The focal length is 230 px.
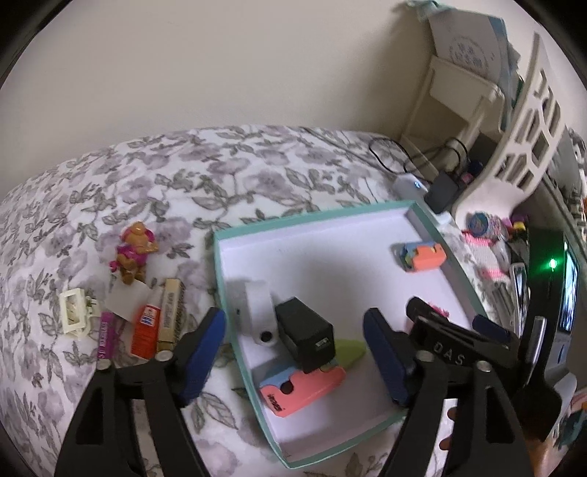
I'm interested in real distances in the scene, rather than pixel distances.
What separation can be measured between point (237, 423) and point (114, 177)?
0.42m

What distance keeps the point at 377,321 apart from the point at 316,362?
90mm

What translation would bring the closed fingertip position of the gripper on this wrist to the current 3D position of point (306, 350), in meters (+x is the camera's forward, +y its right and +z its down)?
(0.020, 0.010, 0.036)

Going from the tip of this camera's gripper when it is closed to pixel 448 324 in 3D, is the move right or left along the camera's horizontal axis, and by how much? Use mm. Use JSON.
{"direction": "right", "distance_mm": 107}

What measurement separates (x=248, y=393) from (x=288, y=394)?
0.106 ft

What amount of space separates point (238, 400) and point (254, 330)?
0.244 feet

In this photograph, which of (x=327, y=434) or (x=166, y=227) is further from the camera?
(x=166, y=227)

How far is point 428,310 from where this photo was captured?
15.0 cm

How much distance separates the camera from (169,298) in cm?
18.9

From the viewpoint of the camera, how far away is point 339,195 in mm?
331

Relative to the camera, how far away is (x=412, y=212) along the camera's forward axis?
31.6cm

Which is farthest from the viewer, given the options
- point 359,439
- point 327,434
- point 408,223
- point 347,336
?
point 408,223

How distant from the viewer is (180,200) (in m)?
0.28

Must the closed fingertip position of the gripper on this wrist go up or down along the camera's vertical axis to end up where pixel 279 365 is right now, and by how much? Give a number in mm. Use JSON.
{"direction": "down", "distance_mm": 68}

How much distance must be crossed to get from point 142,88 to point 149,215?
0.33m

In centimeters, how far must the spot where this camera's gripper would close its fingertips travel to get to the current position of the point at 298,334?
3.0

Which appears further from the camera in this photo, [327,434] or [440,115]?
[440,115]

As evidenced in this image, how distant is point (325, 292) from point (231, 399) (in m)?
0.14

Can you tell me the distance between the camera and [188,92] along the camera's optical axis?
34.9 cm

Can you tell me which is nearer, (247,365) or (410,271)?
(247,365)

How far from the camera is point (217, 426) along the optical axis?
0.482ft

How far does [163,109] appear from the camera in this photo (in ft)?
1.18

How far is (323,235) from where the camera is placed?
0.28m

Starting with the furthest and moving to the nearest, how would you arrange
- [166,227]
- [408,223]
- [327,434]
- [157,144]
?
[157,144], [408,223], [166,227], [327,434]

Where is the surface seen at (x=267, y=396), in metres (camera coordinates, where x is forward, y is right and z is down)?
(0.152, -0.020, 0.114)

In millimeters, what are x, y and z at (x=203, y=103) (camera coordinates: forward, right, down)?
(379, -191, -320)

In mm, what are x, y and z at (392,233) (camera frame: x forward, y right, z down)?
(299, 141, -26)
